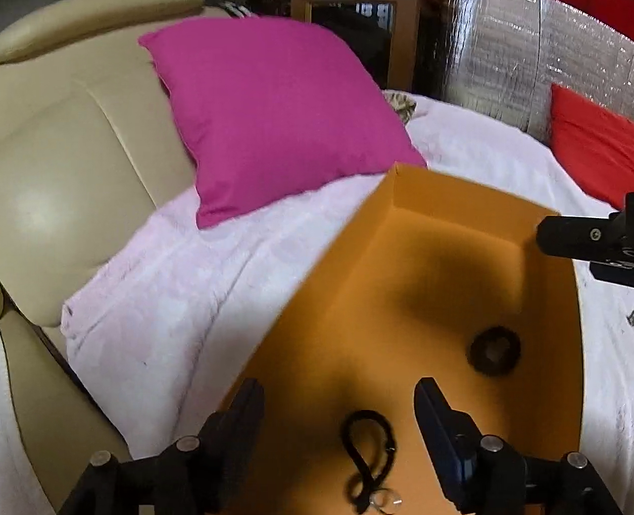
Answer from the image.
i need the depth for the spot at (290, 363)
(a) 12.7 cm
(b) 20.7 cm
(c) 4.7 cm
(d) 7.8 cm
(b) 20.7 cm
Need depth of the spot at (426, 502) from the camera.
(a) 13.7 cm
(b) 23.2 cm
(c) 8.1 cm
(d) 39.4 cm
(a) 13.7 cm
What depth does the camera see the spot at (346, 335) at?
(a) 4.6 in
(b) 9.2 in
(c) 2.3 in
(b) 9.2 in
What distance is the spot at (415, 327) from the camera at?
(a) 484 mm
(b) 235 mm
(b) 235 mm
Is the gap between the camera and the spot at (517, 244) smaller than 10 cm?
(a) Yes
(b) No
(b) No
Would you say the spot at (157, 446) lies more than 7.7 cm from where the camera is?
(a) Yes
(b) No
(a) Yes
